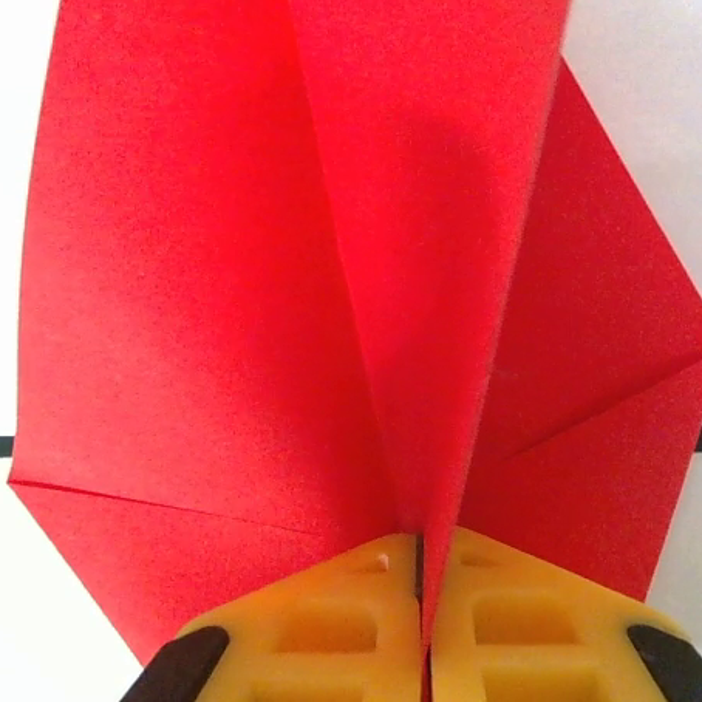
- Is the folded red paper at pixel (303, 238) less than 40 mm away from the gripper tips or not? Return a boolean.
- false
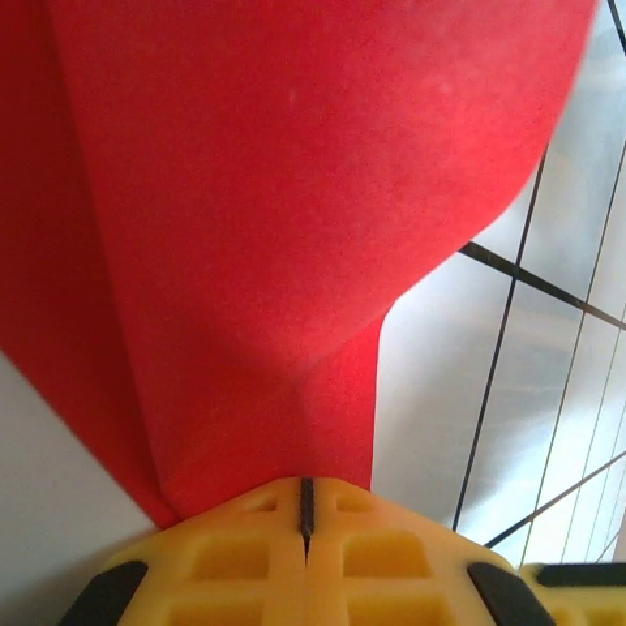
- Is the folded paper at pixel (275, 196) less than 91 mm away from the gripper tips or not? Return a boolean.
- true
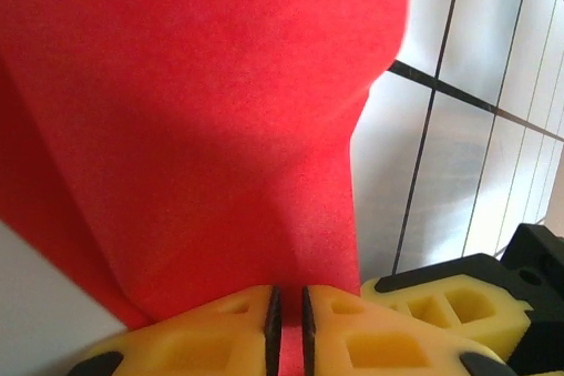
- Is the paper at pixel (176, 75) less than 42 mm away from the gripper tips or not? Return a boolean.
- false
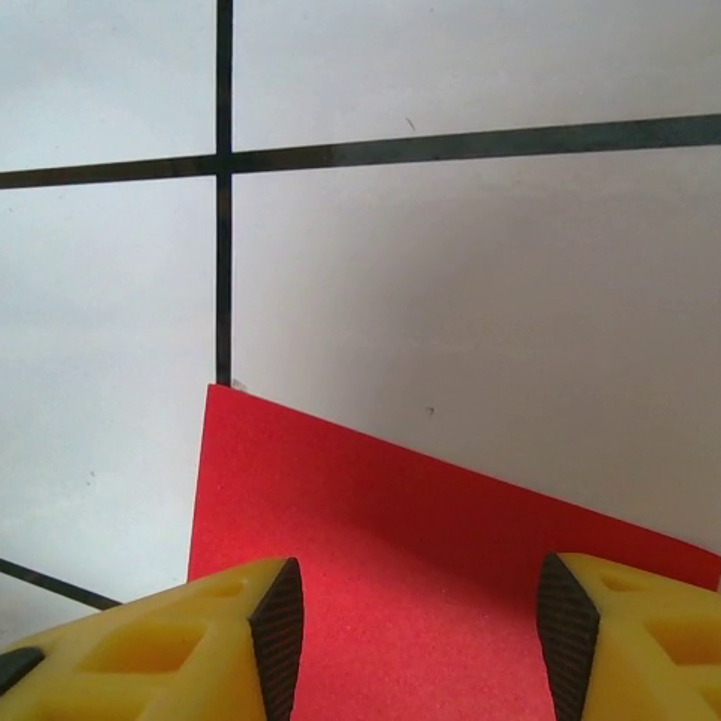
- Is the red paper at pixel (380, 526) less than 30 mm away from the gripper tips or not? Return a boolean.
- true
